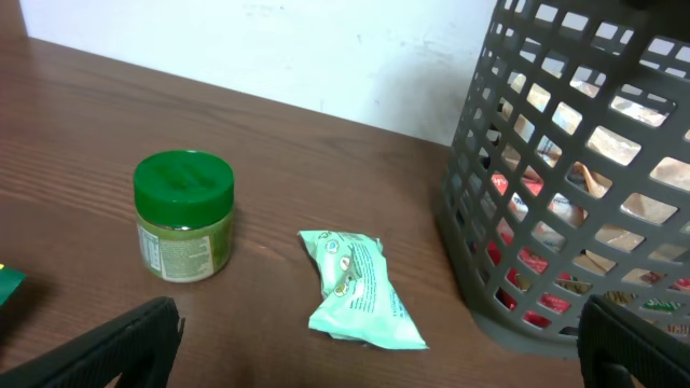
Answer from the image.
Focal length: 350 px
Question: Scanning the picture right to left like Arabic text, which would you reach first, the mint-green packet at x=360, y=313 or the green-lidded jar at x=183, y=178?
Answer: the mint-green packet

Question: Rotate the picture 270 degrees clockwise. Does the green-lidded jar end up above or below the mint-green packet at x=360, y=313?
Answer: below

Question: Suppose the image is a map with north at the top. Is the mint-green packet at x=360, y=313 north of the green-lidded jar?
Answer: no

